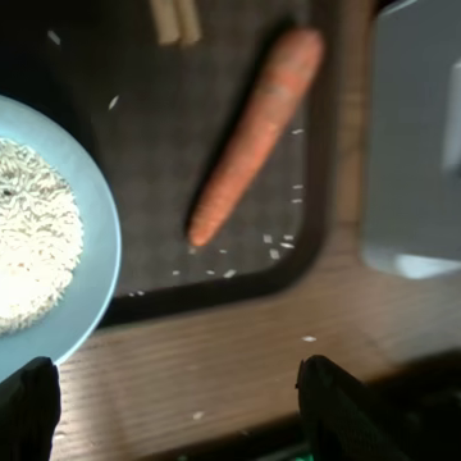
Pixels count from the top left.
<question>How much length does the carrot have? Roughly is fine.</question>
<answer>13 cm</answer>
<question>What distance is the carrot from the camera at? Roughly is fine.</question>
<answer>21 cm</answer>
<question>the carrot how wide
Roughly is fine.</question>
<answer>2 cm</answer>
